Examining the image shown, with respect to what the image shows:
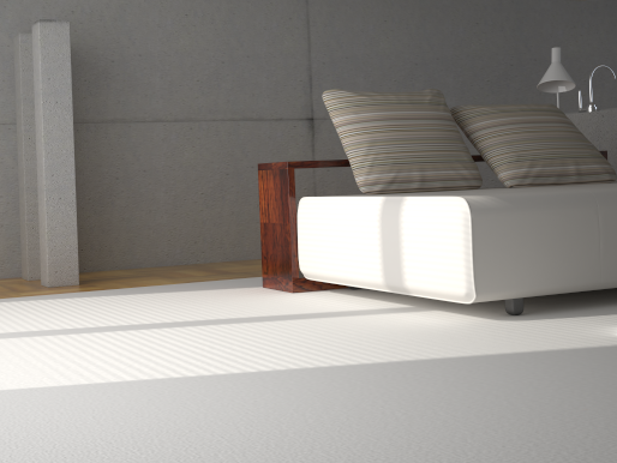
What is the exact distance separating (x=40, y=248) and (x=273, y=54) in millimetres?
2599

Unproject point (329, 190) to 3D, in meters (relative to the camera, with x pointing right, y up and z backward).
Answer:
(0.17, 0.34, -8.59)

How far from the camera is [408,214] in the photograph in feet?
15.6

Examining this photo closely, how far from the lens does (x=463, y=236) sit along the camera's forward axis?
4.39 metres

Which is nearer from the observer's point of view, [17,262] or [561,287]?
[561,287]

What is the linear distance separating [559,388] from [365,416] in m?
0.63

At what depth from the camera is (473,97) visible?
9200 mm

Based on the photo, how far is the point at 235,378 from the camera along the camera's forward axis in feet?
11.2

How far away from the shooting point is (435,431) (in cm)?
263

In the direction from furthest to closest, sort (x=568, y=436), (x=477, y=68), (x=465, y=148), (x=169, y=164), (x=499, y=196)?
(x=477, y=68), (x=169, y=164), (x=465, y=148), (x=499, y=196), (x=568, y=436)

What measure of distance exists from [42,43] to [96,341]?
2896mm

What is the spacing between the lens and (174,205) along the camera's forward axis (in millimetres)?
7996

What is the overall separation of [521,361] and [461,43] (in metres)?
6.01

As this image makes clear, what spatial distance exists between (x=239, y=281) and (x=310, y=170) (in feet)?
6.98

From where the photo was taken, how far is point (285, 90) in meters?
8.38

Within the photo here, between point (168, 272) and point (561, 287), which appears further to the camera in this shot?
point (168, 272)

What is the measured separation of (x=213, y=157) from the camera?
8.13 meters

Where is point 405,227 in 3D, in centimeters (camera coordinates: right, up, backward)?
(43, 2, -478)

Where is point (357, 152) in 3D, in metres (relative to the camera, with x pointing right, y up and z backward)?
(0.26, 0.43, -5.72)

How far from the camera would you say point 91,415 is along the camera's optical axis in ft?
9.62

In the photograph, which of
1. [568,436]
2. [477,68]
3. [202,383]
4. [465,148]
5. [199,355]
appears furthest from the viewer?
[477,68]

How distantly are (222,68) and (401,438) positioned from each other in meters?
5.91

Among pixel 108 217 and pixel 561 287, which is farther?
pixel 108 217
